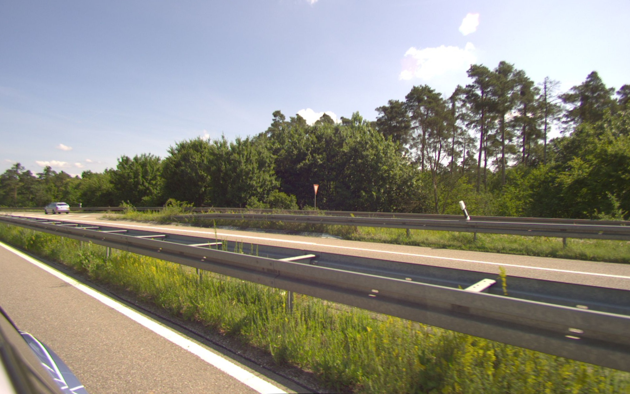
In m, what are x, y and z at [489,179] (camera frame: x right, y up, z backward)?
(25.60, 2.22, -46.82)

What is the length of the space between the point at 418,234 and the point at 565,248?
13.0 feet

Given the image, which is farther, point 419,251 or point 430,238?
point 430,238

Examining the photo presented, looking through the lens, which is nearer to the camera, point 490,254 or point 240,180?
point 490,254

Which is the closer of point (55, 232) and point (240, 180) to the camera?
point (55, 232)

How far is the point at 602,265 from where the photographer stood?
639cm

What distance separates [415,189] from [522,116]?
21.4 m

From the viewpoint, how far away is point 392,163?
32641 millimetres

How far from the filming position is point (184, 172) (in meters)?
36.6

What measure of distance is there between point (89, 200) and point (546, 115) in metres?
69.5

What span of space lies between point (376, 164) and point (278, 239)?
79.7 ft

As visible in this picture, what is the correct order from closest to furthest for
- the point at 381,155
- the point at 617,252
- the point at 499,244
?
1. the point at 617,252
2. the point at 499,244
3. the point at 381,155

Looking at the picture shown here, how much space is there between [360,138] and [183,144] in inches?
816

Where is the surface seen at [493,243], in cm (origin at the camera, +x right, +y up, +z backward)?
(498, -127, -891)

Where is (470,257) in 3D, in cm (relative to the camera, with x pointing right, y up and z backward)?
(372, -138, -759)

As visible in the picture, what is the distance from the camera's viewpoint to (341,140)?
37.0 metres

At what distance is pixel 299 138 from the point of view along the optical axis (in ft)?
128

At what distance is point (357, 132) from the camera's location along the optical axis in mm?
40576

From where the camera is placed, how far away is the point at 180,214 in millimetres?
19700

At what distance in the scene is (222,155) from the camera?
33095mm

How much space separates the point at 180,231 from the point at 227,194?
65.4 ft

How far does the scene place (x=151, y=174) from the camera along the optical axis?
45.6m

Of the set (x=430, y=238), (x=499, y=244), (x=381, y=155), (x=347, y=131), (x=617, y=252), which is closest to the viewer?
(x=617, y=252)
